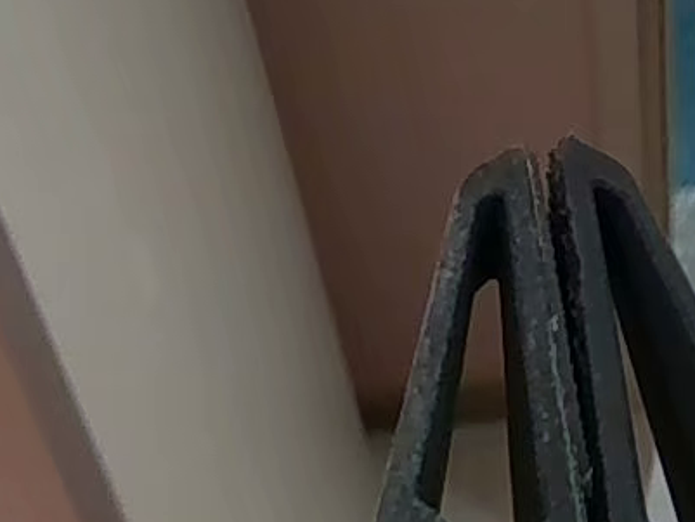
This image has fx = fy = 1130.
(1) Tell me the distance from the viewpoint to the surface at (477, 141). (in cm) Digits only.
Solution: 94.1
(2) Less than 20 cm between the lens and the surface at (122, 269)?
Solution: No.
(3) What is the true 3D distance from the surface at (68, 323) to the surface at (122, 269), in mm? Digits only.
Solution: 61
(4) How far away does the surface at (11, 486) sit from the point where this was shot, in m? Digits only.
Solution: 0.556
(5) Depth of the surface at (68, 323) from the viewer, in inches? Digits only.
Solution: 16.6
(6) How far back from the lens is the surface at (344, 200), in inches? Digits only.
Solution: 38.7
